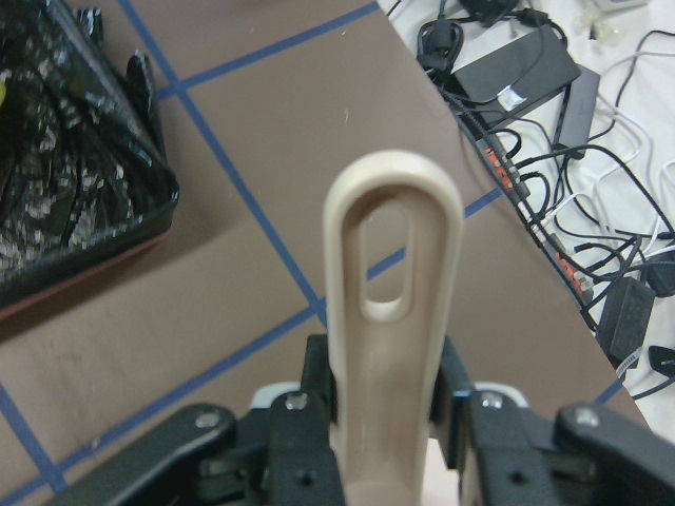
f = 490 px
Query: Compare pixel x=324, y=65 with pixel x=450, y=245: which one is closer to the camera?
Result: pixel x=450, y=245
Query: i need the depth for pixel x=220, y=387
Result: approx. 402 mm
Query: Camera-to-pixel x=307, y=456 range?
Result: approx. 87 mm
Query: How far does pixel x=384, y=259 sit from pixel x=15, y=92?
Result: approx. 356 mm
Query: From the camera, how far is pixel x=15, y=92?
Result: approx. 407 mm
